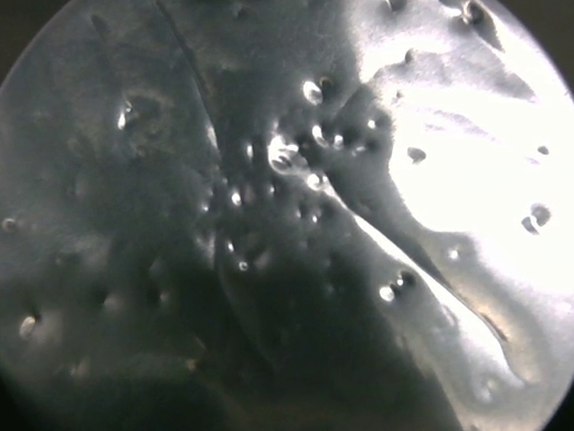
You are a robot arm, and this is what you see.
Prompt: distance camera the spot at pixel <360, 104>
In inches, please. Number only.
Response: 2.3

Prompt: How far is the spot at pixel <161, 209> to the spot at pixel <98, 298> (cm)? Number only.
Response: 1.4

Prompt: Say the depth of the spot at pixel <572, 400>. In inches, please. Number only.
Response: 2.6

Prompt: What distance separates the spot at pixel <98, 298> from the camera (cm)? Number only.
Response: 5.4

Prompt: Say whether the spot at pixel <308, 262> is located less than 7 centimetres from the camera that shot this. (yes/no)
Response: yes

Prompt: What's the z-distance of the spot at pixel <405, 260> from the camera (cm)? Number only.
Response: 5.5

